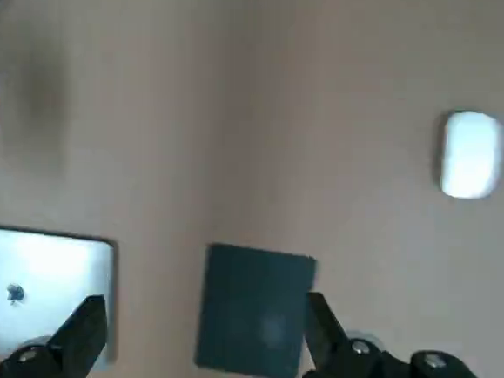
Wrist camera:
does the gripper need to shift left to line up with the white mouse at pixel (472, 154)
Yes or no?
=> no
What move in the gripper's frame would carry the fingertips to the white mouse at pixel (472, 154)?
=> right 12.8 inches / up 2.0 inches / forward 11.3 inches
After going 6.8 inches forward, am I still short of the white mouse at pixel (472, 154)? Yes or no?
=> yes
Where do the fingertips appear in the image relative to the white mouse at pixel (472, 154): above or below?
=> below
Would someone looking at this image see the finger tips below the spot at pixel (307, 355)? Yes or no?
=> no
